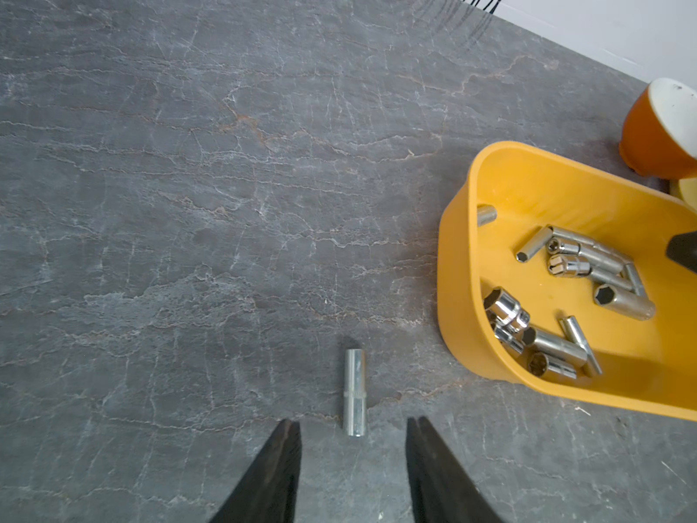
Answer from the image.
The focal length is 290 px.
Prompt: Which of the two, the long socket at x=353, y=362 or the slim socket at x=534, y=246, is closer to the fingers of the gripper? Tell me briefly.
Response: It's the long socket.

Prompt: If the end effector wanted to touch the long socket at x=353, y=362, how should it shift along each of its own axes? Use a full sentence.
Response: It's 0.001 m to the right, 0.051 m down and 0.080 m forward in the gripper's frame.

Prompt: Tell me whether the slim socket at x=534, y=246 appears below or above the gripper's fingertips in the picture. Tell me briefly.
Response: The slim socket at x=534, y=246 appears above the gripper's fingertips in the picture.

